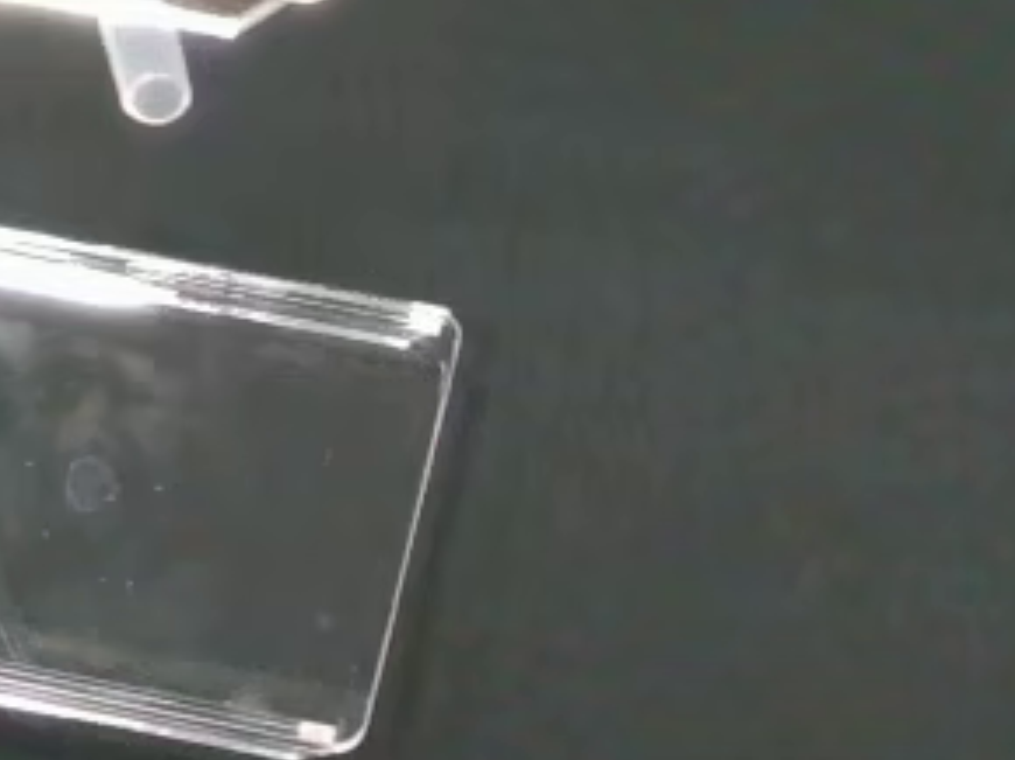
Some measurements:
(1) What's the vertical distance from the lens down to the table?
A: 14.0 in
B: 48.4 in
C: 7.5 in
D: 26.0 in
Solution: A
